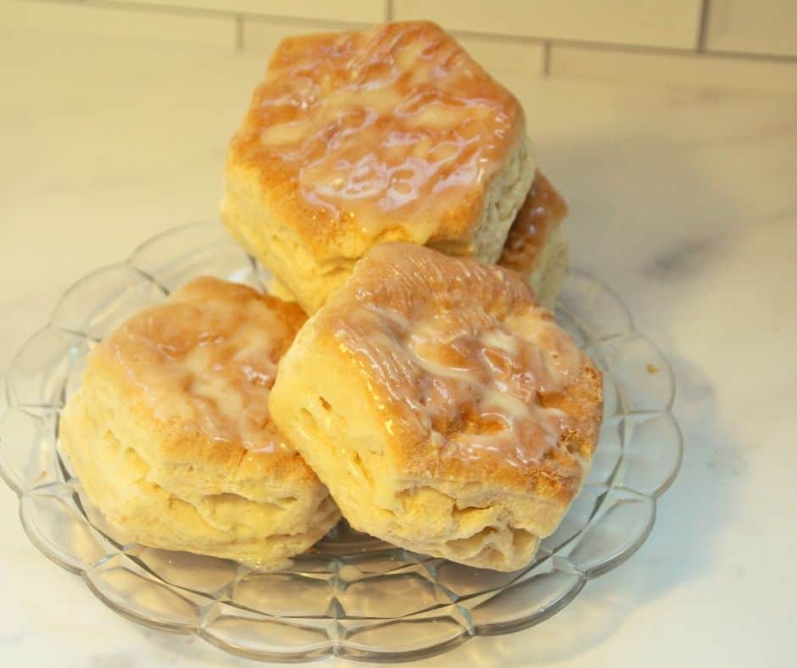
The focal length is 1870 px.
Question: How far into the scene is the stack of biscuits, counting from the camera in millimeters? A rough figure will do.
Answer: 434mm

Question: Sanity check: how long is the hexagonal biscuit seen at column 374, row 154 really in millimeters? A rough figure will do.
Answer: 81mm

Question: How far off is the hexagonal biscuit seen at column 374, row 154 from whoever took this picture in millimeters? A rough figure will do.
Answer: 485mm

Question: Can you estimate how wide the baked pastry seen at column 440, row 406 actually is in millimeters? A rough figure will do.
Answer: 74mm

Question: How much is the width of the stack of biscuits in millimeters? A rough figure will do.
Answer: 133mm

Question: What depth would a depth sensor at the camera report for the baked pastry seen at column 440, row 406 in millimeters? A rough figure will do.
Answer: 431mm

